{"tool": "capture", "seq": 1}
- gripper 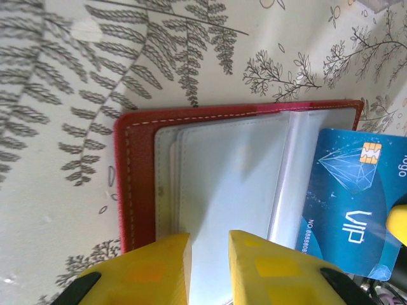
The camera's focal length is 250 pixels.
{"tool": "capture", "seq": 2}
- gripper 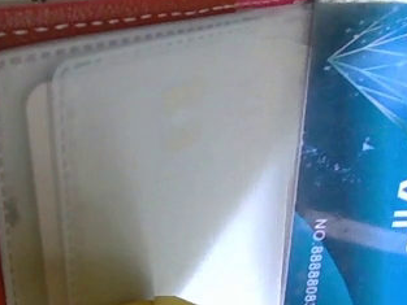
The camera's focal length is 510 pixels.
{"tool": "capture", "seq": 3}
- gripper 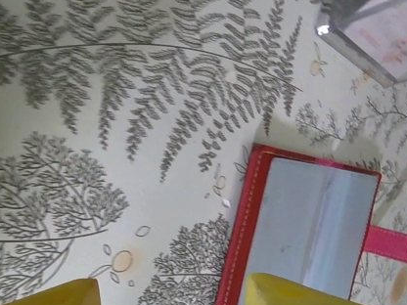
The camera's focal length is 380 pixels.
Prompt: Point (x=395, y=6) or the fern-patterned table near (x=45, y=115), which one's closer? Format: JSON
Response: {"answer": "fern-patterned table near (x=45, y=115)"}

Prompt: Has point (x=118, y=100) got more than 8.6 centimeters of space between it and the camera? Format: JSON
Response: {"answer": true}

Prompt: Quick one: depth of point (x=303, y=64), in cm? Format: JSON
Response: {"answer_cm": 20.6}

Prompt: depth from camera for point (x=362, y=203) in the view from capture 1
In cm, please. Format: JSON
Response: {"answer_cm": 13.5}

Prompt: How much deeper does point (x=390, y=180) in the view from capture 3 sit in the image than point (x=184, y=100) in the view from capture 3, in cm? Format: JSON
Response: {"answer_cm": 17.6}

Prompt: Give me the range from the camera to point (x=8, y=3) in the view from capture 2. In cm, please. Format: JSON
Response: {"answer_cm": 6.5}

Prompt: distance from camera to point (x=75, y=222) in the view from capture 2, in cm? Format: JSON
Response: {"answer_cm": 8.0}

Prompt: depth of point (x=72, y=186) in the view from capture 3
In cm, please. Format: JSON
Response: {"answer_cm": 12.2}

